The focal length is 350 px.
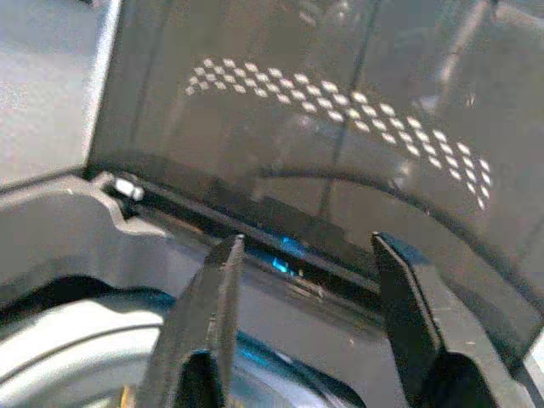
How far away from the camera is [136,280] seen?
1.021 ft

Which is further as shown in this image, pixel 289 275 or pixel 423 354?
pixel 289 275

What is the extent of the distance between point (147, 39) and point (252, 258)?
198mm

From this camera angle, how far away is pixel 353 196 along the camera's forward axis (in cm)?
26.9

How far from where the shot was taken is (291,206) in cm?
28.3

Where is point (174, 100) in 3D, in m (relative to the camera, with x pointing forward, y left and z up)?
(0.287, 0.081, 0.083)

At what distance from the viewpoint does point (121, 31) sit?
10.81 inches

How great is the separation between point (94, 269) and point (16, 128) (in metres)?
0.214

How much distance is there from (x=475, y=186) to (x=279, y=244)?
152 millimetres

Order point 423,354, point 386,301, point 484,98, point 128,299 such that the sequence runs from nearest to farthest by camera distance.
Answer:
point 423,354 → point 386,301 → point 484,98 → point 128,299

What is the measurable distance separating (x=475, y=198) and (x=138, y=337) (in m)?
0.317

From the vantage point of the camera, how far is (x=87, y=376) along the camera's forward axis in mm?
327

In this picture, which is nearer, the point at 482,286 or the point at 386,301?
the point at 386,301

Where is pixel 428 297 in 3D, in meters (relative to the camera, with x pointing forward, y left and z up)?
(0.076, -0.035, -0.022)

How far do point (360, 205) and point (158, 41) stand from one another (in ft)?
0.685

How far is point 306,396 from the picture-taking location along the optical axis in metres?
0.344

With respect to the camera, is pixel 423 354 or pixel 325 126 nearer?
pixel 423 354

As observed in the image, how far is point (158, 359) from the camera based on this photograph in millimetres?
68

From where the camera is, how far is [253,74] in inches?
10.47

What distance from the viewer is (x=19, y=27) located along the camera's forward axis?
357mm

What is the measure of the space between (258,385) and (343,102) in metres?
0.291

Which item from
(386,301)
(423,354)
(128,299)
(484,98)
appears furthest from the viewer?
(128,299)

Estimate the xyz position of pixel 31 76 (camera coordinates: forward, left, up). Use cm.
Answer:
(38.5, 27.0, 13.9)
